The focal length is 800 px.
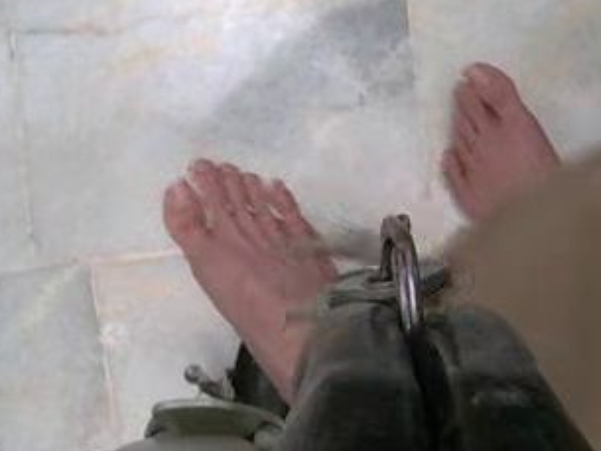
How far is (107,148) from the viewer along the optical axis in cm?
67.8

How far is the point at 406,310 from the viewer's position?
85 millimetres

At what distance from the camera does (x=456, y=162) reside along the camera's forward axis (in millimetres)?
621

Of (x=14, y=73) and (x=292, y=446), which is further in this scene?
(x=14, y=73)

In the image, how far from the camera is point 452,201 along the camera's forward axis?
0.650 meters

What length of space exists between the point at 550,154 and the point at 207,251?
27.6cm

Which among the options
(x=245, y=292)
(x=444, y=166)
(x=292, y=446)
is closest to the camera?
(x=292, y=446)

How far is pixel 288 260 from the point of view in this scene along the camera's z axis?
548 mm

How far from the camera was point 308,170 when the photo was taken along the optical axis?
664mm

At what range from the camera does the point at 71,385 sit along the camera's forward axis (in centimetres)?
67.6

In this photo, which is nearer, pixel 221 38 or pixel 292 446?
pixel 292 446

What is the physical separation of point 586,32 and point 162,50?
348 mm

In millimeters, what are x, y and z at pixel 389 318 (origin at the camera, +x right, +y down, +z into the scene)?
(10, 10, 85)

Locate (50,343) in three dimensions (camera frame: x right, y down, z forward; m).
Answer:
(-0.210, 0.099, 0.678)

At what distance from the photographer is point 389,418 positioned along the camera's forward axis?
0.067m

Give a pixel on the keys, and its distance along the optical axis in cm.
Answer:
(399, 268), 9.3 cm

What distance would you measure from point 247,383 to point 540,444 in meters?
0.590

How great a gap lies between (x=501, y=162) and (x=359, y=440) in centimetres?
56.4
